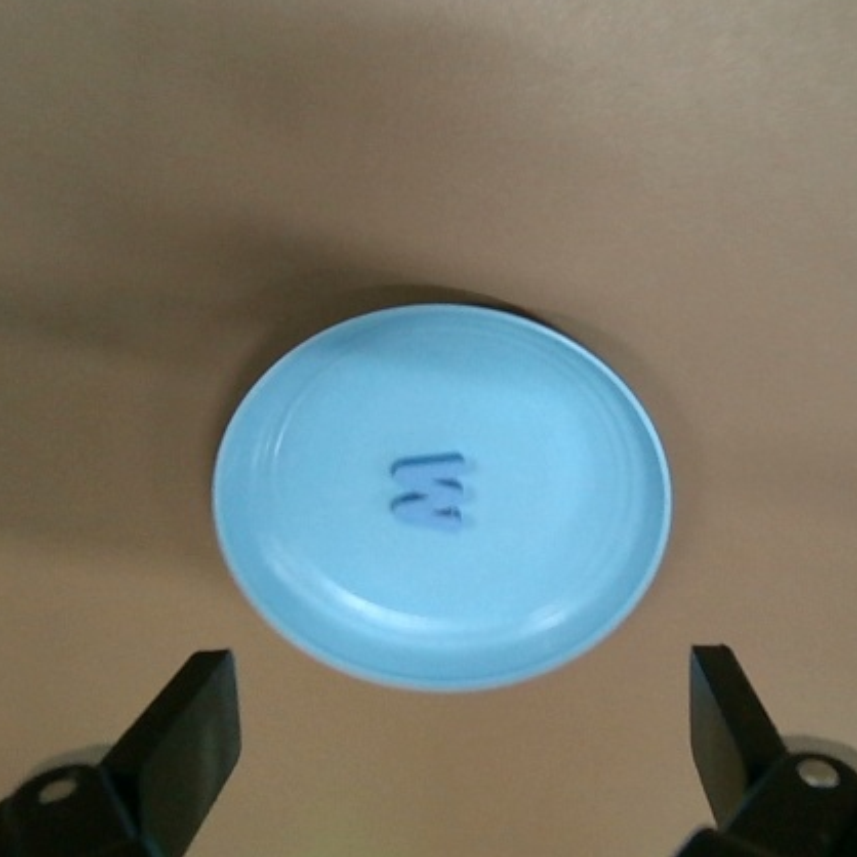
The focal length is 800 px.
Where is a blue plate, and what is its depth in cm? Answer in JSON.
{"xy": [441, 491], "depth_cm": 35.5}
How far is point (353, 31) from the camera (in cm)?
28.7
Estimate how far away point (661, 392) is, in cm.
35.1
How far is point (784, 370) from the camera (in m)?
0.349
